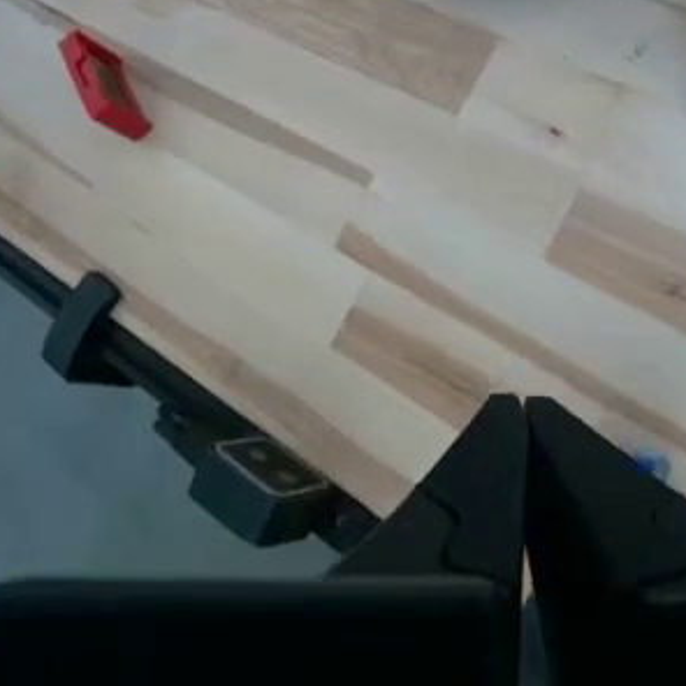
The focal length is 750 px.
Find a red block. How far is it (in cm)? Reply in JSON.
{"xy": [93, 66], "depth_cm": 42.8}
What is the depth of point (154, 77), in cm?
45.2
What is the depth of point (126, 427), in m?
1.46
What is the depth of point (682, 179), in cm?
33.2
